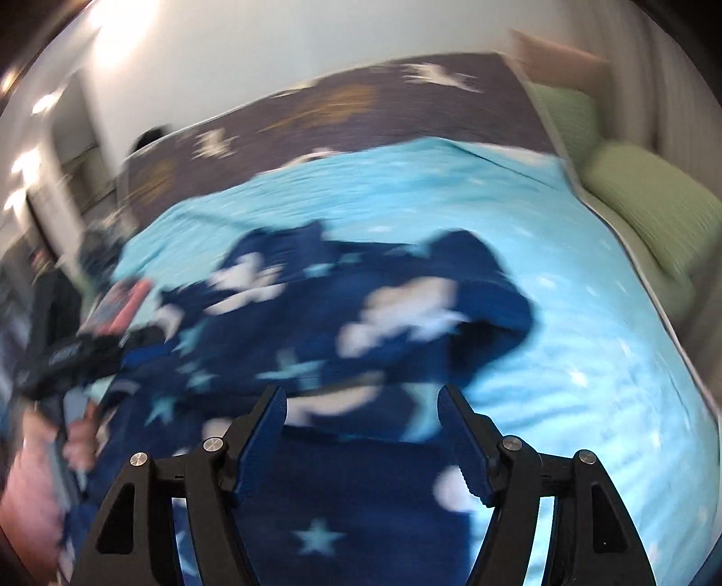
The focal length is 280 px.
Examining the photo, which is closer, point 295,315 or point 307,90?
point 295,315

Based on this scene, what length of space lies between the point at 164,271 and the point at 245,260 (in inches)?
19.76

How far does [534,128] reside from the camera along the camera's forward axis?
1.913ft

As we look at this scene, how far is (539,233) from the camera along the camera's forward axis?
1.273 feet

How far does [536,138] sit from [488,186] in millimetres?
292

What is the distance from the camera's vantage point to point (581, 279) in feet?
1.012

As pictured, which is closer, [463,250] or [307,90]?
[463,250]

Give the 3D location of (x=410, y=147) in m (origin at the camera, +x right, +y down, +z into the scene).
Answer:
(0.134, -0.464, 0.658)

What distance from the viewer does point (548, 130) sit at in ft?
1.876

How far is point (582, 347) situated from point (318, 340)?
0.870 feet

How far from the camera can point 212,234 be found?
2.346 feet

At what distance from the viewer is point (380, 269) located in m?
0.271

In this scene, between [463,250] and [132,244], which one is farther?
[132,244]

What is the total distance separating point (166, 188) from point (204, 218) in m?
0.457

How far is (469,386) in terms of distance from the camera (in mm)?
204

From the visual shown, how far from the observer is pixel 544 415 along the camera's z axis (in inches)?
6.94

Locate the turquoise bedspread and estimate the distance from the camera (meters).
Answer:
(587,325), 0.246 meters

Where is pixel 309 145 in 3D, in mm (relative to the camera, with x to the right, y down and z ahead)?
(-172, -551, 771)
